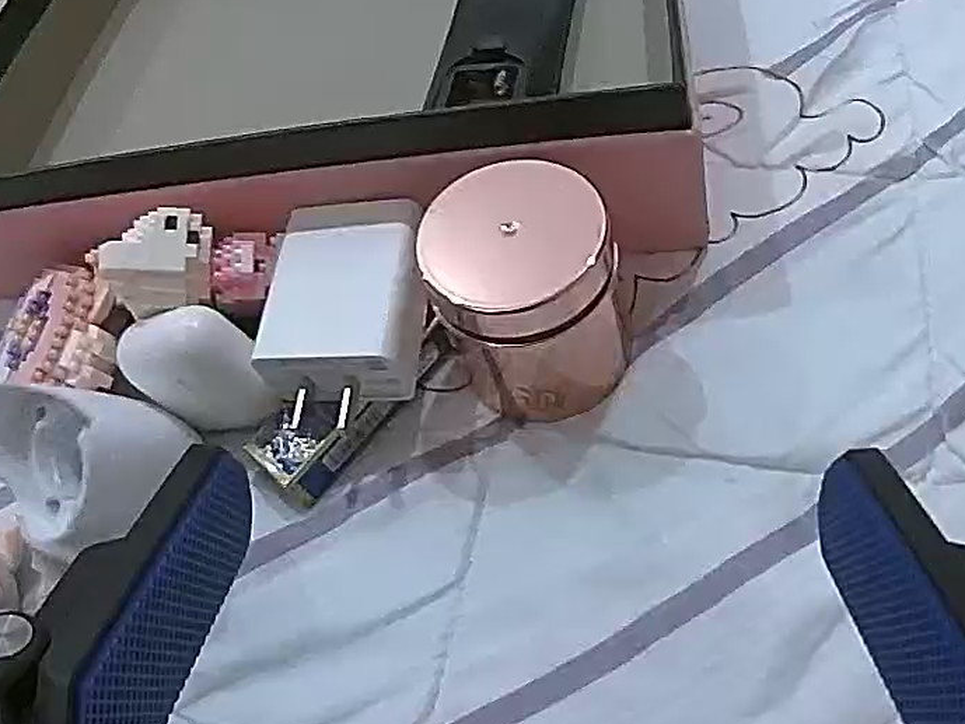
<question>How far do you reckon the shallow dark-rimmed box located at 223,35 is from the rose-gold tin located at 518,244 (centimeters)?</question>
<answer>21.7</answer>
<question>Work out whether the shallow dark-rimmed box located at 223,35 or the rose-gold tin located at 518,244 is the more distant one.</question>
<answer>shallow dark-rimmed box</answer>
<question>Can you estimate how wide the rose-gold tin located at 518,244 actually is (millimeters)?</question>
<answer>39</answer>
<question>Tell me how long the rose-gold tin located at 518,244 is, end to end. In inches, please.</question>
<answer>2.4</answer>
